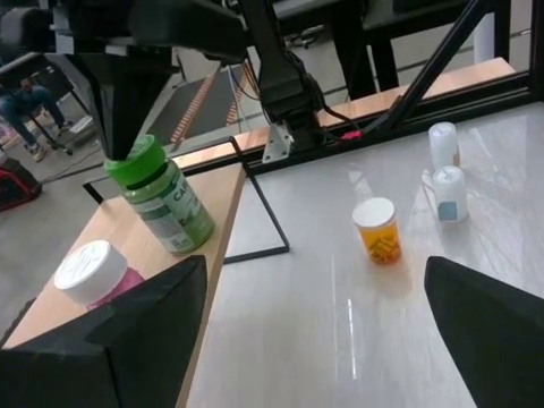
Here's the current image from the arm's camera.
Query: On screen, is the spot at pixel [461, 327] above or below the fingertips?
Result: below
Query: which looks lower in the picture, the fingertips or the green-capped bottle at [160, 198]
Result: the fingertips
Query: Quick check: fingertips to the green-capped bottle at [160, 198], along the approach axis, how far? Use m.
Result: 0.177m
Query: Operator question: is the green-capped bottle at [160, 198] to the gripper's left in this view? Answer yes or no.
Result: yes
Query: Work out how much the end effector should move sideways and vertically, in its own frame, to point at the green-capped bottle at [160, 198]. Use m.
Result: 0.109m left, then 0.037m down
